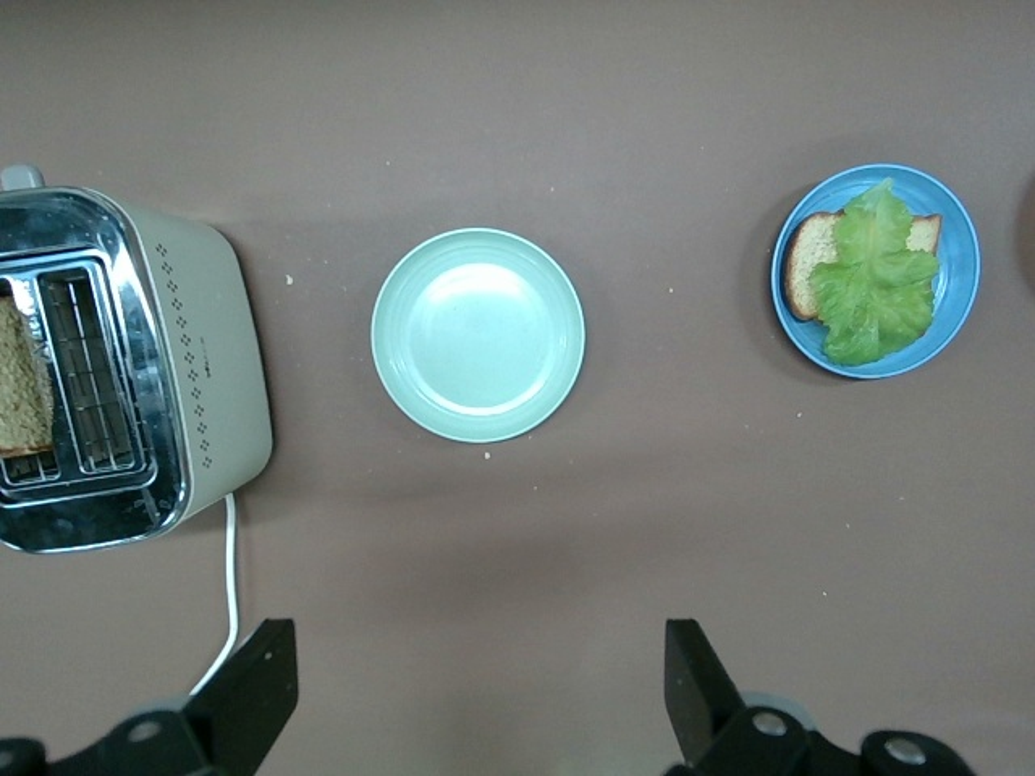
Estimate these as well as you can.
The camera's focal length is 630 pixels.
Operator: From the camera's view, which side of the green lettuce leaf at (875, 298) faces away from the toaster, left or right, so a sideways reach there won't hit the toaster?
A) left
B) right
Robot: B
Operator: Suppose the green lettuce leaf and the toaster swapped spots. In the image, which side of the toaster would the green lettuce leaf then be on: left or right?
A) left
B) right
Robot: A
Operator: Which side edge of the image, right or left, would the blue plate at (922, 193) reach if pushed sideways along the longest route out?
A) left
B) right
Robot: A
